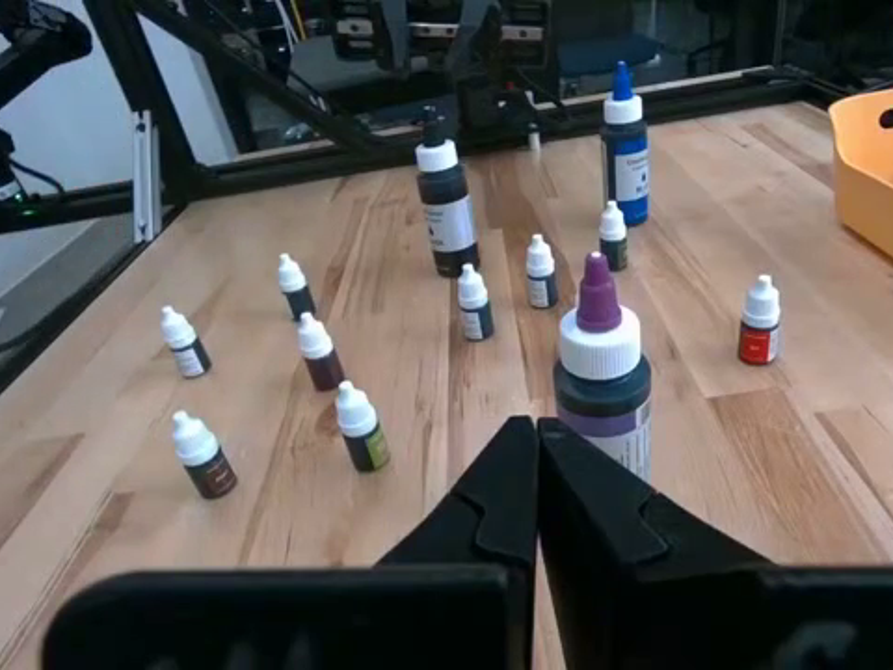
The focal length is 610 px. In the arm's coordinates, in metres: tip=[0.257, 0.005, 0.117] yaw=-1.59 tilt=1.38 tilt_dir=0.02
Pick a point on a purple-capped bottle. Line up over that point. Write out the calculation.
Purple-capped bottle: pixel (603, 369)
Going straight down, the gripper lands: below the picture
Error right in the picture ~ 0.021 m
Error up in the picture ~ 0.079 m
Picture right, in the arm's axes = (cos(yaw), sin(yaw)) = (cos(-1.59), sin(-1.59)) = (-0.019, -1.000)
Picture up, in the arm's axes = (-sin(yaw), cos(yaw)) = (1.000, -0.019)
Move = error right * picture right + error up * picture up = 0.021 * (-0.019, -1.000) + 0.079 * (1.000, -0.019) = (0.079, -0.023) m
Target = tip + move = (0.257, 0.005) + (0.079, -0.023) = (0.336, -0.018) m
Length of the move = sqrt(0.079**2 + (-0.023)**2) = 0.082 m
Lined up already (within 0.02 m)? 0.082 >= 0.02, so no
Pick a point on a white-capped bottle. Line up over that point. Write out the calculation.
White-capped bottle: pixel (194, 361)
Going straight down, the gripper lands: below the picture
Error right in the picture ~ -0.220 m
Error up in the picture ~ 0.236 m
Picture right, in the arm's axes = (cos(yaw), sin(yaw)) = (cos(-1.59), sin(-1.59)) = (-0.019, -1.000)
Picture up, in the arm's axes = (-sin(yaw), cos(yaw)) = (1.000, -0.019)
Move = error right * picture right + error up * picture up = -0.220 * (-0.019, -1.000) + 0.236 * (1.000, -0.019) = (0.240, 0.216) m
Target = tip + move = (0.257, 0.005) + (0.240, 0.216) = (0.497, 0.221) m
Length of the move = sqrt(0.240**2 + 0.216**2) = 0.323 m
Lined up already (within 0.02 m)? 0.323 >= 0.02, so no
